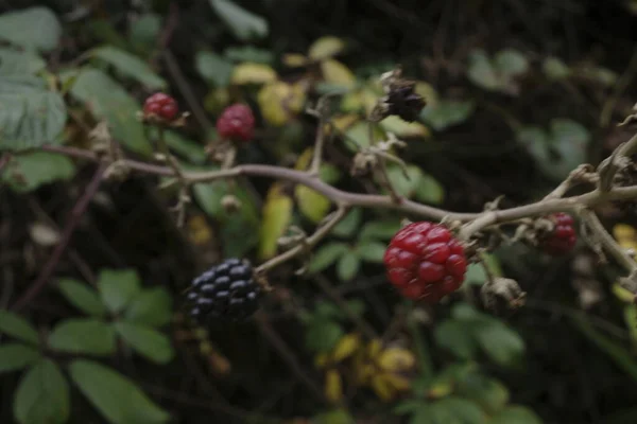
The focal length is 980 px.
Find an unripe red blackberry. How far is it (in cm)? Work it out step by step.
Pixel: (425, 262)
Edge pixels: (390, 242), (461, 282)
Size in the image = √((461 - 390)² + (282 - 242)²) = 81 px
Physical size ≈ 1.8 cm
Distance from the camera = focal length · physical size / size in the image = 980 · 1.8 / 81 = 21.8 cm
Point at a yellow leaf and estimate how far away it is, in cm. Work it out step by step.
Pixel: (274, 219)
Edge pixels: (265, 258), (281, 184)
Size in the image = √((281 - 265)² + (258 - 184)²) = 76 px
Physical size ≈ 2.6 cm
Distance from the camera = focal length · physical size / size in the image = 980 · 2.6 / 76 = 33.5 cm
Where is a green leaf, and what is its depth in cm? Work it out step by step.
Pixel: (112, 108)
Edge pixels: (81, 71), (150, 154)
Size in the image = √((150 - 81)² + (154 - 71)²) = 108 px
Physical size ≈ 3.3 cm
Distance from the camera = focal length · physical size / size in the image = 980 · 3.3 / 108 = 29.9 cm
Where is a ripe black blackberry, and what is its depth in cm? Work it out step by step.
Pixel: (224, 293)
Edge pixels: (189, 308), (254, 280)
Size in the image = √((254 - 189)² + (308 - 280)²) = 71 px
Physical size ≈ 1.8 cm
Distance from the camera = focal length · physical size / size in the image = 980 · 1.8 / 71 = 24.8 cm
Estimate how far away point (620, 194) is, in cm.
21.2
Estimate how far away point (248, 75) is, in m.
0.387
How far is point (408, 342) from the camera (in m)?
0.415
